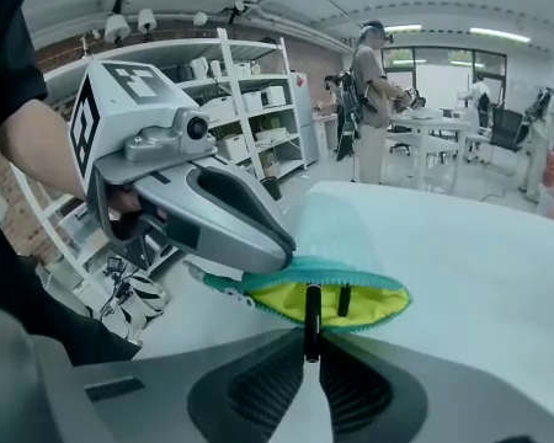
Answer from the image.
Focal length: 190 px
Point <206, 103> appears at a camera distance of 175.5 cm.
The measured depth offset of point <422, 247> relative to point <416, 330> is 8.0 cm.
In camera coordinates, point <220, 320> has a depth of 20.6 cm.
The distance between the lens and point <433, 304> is 14.0 cm.
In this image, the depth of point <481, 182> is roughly 150.3 cm.
